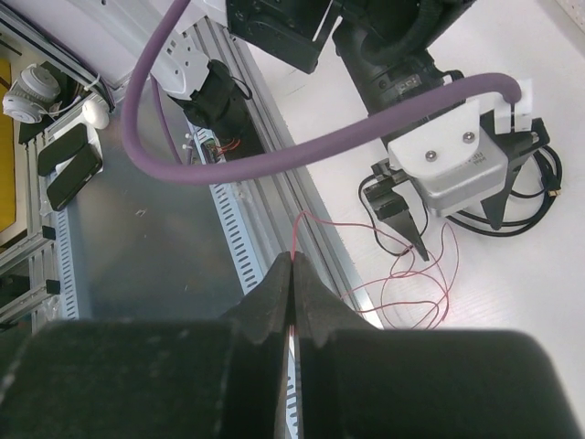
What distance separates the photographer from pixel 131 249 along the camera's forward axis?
656 millimetres

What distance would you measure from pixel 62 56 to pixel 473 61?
732 mm

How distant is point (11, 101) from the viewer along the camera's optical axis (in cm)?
85.8

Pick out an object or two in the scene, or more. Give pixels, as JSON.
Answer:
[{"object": "pinkish-red wire", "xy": [398, 273]}]

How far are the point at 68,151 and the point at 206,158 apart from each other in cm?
40.0

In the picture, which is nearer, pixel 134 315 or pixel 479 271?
pixel 479 271

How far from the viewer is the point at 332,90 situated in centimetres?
57.9

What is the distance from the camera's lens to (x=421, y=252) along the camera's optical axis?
0.33 metres

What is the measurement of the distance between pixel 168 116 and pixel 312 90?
1.004 feet

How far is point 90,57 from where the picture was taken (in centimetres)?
73.2

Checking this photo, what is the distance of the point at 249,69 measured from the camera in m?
0.67

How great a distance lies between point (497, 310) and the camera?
15.93 inches

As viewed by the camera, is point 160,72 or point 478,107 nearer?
point 478,107

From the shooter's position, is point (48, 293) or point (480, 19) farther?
point (48, 293)

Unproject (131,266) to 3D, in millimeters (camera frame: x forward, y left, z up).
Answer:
(644, 294, -77)

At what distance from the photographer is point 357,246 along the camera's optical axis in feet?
1.61

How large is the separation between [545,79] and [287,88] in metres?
0.38

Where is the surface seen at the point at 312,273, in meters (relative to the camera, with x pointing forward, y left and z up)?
(0.119, -0.006, -0.016)
